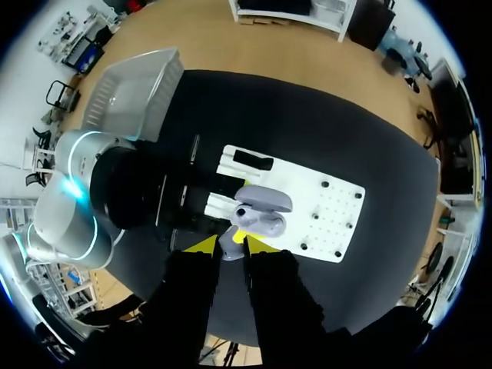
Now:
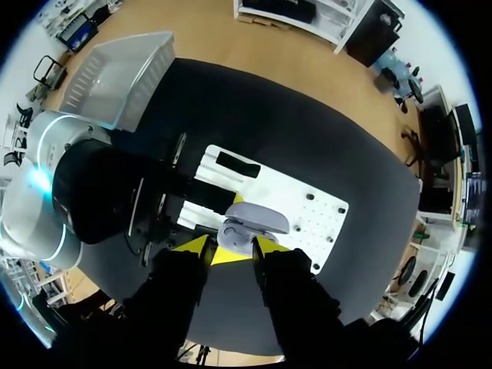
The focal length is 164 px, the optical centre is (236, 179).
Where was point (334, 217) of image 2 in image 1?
[351, 203]
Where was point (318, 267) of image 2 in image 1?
[340, 255]
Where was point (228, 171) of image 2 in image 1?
[245, 167]
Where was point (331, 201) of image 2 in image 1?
[347, 186]
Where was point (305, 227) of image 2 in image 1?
[323, 214]
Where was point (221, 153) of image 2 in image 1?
[236, 151]
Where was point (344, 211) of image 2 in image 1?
[361, 195]
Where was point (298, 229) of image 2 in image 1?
[316, 217]
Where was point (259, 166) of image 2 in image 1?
[272, 159]
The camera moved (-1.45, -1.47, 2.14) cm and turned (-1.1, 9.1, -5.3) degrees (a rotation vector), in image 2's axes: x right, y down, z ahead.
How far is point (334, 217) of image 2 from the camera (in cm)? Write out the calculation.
Same point in image 1: (351, 203)
Lens distortion: too large to triangulate
Estimated depth ≈ 27.0 cm
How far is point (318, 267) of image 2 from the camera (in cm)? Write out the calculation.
Same point in image 1: (340, 255)
Lens distortion: too large to triangulate
Estimated depth ≈ 26.1 cm
